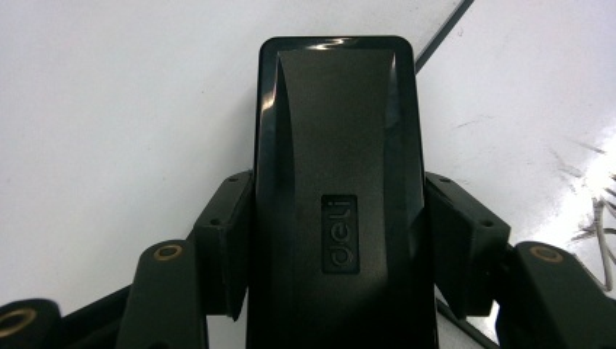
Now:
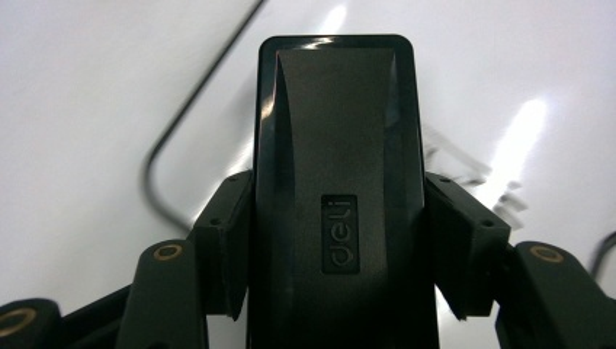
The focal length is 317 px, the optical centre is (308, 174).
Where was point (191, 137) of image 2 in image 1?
hidden
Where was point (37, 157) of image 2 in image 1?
[213, 158]
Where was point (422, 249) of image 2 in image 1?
on the gripper
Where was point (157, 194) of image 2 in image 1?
hidden
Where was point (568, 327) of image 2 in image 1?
on the gripper
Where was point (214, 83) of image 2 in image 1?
hidden
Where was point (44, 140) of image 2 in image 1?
[220, 142]
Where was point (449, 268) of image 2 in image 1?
on the gripper
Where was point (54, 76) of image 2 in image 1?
[231, 80]
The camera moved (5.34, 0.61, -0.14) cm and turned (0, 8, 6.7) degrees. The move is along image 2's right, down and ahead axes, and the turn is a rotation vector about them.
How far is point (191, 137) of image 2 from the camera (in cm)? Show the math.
In image 1: hidden, so can't triangulate
Estimated depth ~ 12.6 cm
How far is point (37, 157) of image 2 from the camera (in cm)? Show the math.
In image 1: (213, 158)
Lens distortion: small
With the camera's turn undone = (213, 158) rotated by (0, -8, -6.7) degrees = (161, 172)
Shift in x = 161 - 37 = 124 px
Pixels from centre = 161 - 308 = -147 px
Depth = (focal length * move right - pixels from centre * move ahead) / shift = (317 * 5.34 - (-147) * (-0.14)) / 124 = (1692.78 - 20.58) / 124 = 1672.2 / 124 = 13.5 cm
